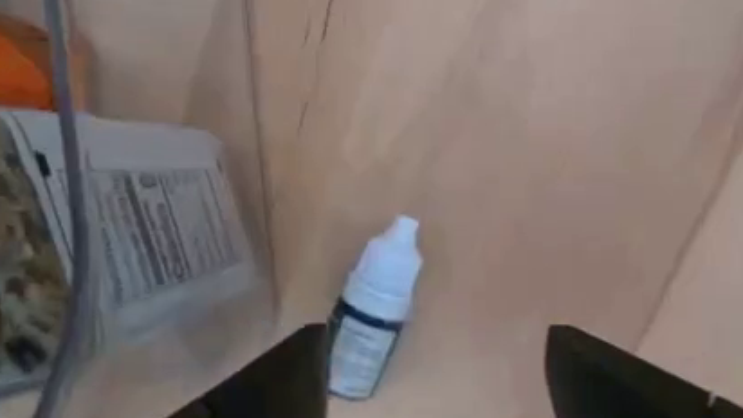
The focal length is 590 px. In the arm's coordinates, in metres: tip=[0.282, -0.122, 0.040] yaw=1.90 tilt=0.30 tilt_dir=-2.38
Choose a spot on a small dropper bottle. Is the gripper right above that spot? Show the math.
Small dropper bottle: pixel (372, 308)
Where the gripper would land: (450, 307)
Error right in the image ~ -0.020 m
Error up in the image ~ 0.001 m
Image right, in the arm's axes = (cos(yaw), sin(yaw)) = (cos(1.90), sin(1.90)) = (-0.323, 0.946)
Image up, in the arm's axes = (-sin(yaw), cos(yaw)) = (-0.946, -0.323)
Move = error right * image right + error up * image up = -0.020 * (-0.323, 0.946) + 0.001 * (-0.946, -0.323) = (0.006, -0.019) m
Goal = tip + move = (0.282, -0.122) + (0.006, -0.019) = (0.288, -0.141) m
Length of the move = sqrt(0.006**2 + (-0.019)**2) = 0.01992 m
Lined up (within 0.02 m)? 0.01992 < 0.02, so yes
